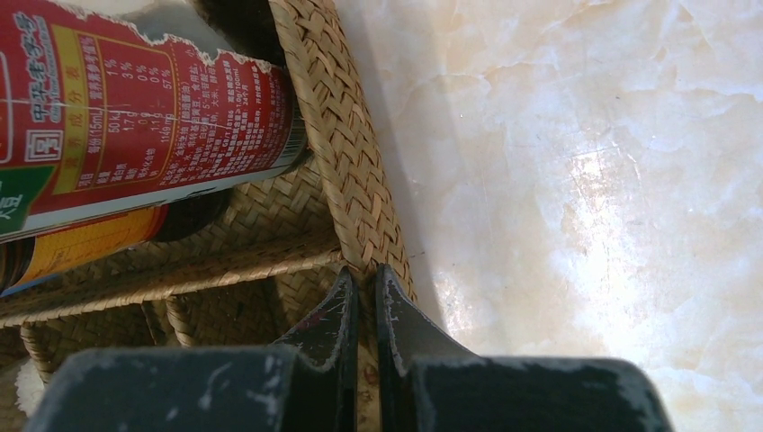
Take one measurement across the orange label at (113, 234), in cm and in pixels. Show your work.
Physical span: about 5.0 cm
Edges: (31, 259), (163, 219)
Apparent span = sqrt((163 - 31)^2 + (259 - 219)^2) = 138 px
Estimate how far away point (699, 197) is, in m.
0.16
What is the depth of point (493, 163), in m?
0.17
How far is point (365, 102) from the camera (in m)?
0.17
